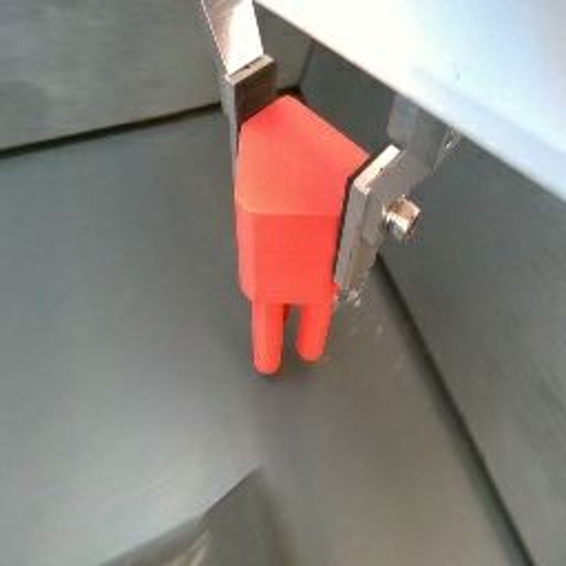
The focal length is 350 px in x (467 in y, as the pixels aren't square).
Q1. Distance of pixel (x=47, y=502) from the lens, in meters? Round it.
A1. roughly 0.18 meters

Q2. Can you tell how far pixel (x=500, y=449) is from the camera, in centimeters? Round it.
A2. roughly 18 centimeters

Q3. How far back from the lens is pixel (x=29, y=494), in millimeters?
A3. roughly 178 millimeters

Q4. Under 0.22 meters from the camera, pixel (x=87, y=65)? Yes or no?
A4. no

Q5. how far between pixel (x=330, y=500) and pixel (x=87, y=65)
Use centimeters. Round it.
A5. roughly 31 centimeters

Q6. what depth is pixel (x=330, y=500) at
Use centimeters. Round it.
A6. roughly 18 centimeters

